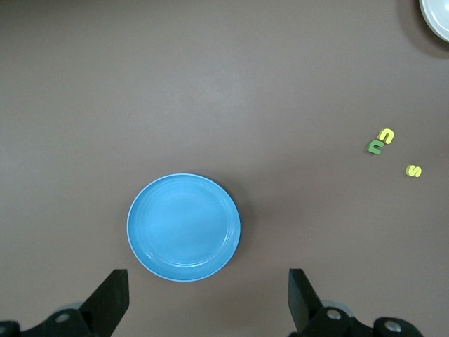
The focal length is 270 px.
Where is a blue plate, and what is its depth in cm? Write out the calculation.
Position in the image: (184, 221)
Edges: (127, 227), (240, 227)
Apparent span = 240 − 127 = 113 px
Real span ≈ 19.8 cm
Depth = focal length × real span ÷ apparent span = 270 × 19.8 ÷ 113 = 47.3 cm
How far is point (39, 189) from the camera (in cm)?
48.0
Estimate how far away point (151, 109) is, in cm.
47.0
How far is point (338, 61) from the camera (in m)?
0.472
